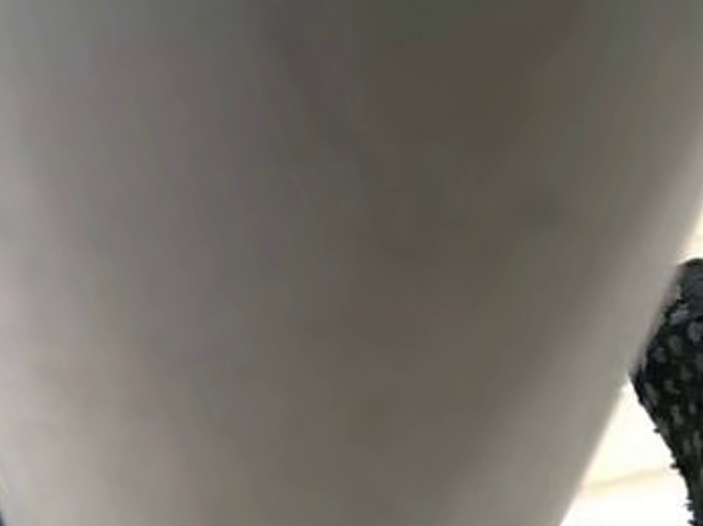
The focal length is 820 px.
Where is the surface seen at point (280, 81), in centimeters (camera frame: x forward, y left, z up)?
(4.8, 0.4, 1.1)

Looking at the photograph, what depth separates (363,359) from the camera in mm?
55

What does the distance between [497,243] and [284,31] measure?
0.062 ft

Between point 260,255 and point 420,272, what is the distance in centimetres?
1.0

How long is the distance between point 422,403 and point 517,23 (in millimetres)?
27

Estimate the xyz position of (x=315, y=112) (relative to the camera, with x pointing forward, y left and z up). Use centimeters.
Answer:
(4.9, 0.2, 0.9)

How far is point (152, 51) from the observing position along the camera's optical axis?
0.155 feet

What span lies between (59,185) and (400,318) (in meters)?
0.023

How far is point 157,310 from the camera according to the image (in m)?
0.053

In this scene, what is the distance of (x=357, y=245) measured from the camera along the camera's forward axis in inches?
2.01

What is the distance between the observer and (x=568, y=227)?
55mm

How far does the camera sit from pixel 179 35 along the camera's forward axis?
4.7 centimetres

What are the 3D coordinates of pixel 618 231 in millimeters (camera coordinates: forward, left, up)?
(58, -19, 2)

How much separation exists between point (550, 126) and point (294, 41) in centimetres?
1.7

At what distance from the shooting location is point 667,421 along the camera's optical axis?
8.6 cm

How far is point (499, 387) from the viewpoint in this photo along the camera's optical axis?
6.1cm

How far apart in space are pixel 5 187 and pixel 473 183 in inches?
1.19

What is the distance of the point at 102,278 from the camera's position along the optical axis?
0.172ft
